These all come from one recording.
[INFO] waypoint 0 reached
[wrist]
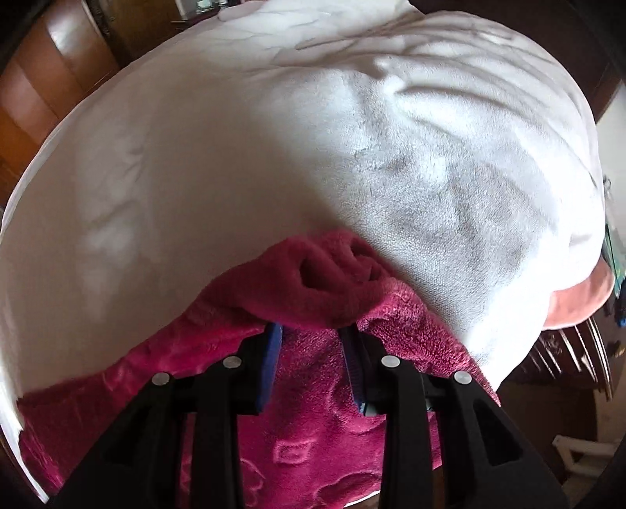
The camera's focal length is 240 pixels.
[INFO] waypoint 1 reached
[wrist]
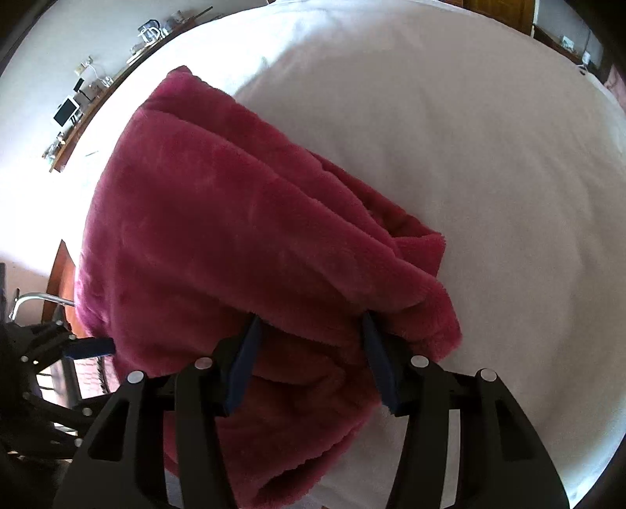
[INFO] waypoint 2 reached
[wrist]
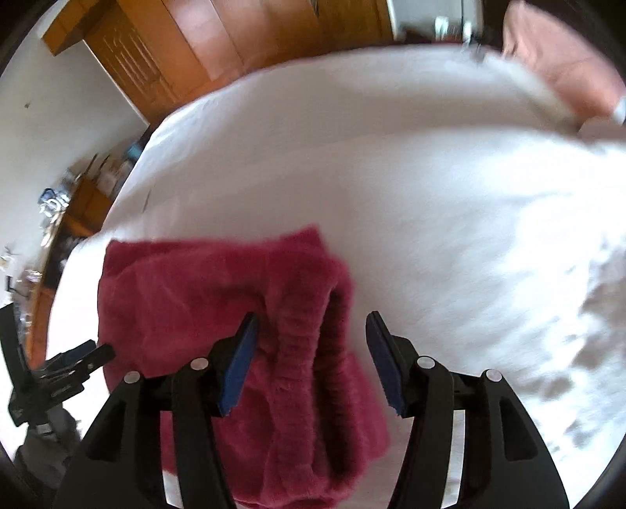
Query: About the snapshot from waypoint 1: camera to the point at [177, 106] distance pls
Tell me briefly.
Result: Looks like 12.3cm.
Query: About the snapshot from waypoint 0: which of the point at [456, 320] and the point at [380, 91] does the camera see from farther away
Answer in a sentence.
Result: It's the point at [380, 91].
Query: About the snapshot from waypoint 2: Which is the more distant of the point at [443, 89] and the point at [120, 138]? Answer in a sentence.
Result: I think the point at [120, 138].
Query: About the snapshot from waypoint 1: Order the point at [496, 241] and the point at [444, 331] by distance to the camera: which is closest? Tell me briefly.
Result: Closer: the point at [444, 331]
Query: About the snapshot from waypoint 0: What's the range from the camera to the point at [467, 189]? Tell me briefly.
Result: Roughly 13.3cm from the viewpoint.
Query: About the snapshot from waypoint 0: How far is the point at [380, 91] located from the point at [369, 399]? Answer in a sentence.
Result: It's about 19.3cm.
